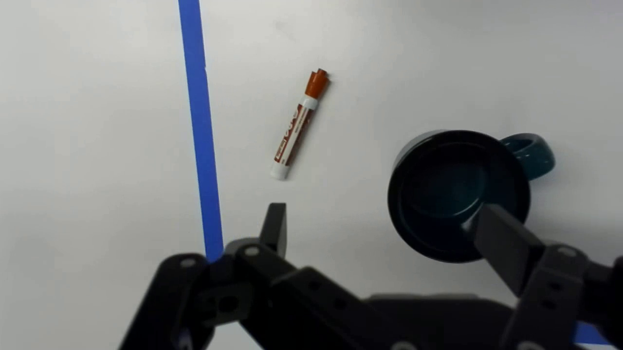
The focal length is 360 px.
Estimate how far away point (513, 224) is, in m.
0.135
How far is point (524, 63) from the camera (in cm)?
32.2
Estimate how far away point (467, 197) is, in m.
0.293
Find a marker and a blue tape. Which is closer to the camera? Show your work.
Marker: at (317, 84), depth: about 35.3 cm
Blue tape: at (208, 207), depth: about 41.2 cm
Compare the depths: 35.3 < 41.2
Closer to the camera: marker
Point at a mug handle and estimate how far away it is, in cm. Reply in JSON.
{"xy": [528, 147], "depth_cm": 29.1}
